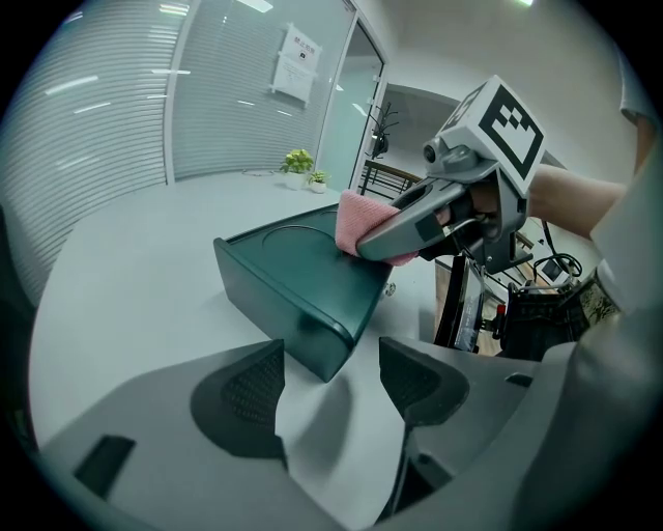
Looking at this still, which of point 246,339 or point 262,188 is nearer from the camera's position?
point 246,339

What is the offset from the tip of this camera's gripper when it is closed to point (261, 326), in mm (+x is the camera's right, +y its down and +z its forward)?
(-69, 1, 18)

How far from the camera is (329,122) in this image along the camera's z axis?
1.088 meters

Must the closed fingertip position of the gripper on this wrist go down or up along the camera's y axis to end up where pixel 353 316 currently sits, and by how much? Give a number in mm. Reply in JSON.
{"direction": "up", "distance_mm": 22}

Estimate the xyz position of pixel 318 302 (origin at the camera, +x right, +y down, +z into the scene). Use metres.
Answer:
(-0.007, 0.023, 0.097)

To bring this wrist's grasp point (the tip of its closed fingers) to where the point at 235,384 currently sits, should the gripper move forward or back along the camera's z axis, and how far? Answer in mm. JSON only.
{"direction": "back", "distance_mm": 68}

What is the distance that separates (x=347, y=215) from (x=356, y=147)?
6.844ft

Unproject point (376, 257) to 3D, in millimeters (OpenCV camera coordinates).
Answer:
(42, -7, 138)

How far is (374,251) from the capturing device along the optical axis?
0.440 ft

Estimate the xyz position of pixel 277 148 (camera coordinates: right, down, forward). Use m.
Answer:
(-0.332, -0.732, 0.824)

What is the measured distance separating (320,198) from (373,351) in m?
0.509

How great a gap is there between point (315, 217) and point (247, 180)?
21.95 inches

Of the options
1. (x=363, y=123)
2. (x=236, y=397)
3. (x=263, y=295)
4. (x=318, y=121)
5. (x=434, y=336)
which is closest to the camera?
(x=236, y=397)

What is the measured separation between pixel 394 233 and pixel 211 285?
0.661 feet

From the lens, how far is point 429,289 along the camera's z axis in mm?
248

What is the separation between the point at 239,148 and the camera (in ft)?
2.099

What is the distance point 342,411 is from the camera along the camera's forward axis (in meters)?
0.096

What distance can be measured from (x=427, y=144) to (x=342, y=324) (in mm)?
169

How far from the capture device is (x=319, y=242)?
15.9cm

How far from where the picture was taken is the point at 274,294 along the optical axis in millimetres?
91

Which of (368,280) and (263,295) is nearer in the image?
(263,295)

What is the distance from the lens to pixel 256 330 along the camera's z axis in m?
0.135

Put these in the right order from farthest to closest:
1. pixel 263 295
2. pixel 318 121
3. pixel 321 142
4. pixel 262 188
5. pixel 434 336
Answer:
pixel 321 142 → pixel 318 121 → pixel 262 188 → pixel 434 336 → pixel 263 295

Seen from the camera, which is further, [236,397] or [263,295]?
[263,295]

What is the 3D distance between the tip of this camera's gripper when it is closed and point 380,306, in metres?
0.104

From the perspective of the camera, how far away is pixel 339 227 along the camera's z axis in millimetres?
142

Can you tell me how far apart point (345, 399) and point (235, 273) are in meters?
0.134
